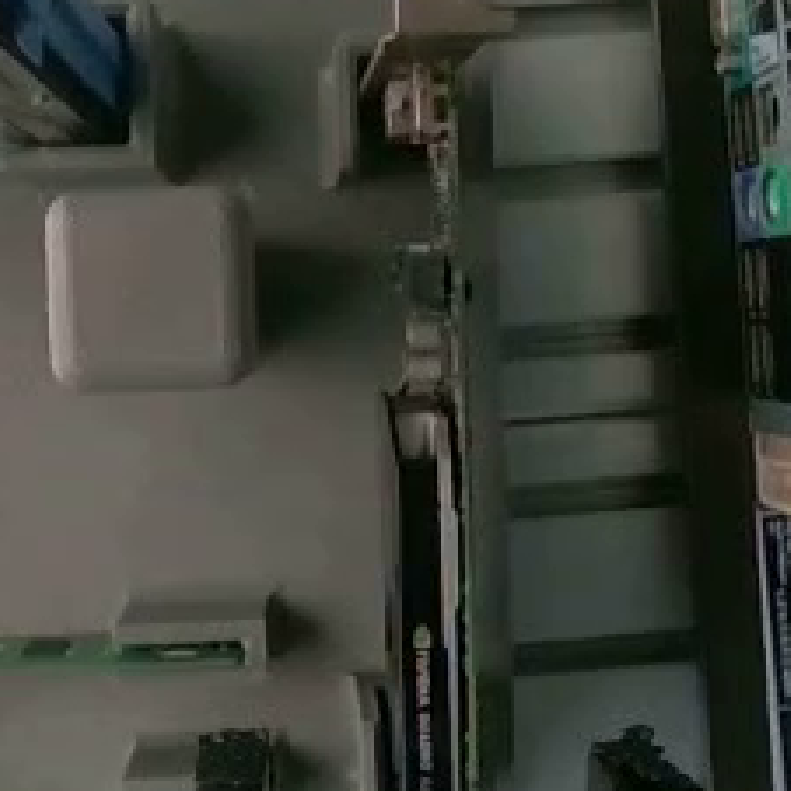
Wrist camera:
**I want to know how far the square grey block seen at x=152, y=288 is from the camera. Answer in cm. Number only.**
19.7

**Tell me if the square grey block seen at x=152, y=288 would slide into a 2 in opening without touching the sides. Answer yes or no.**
yes

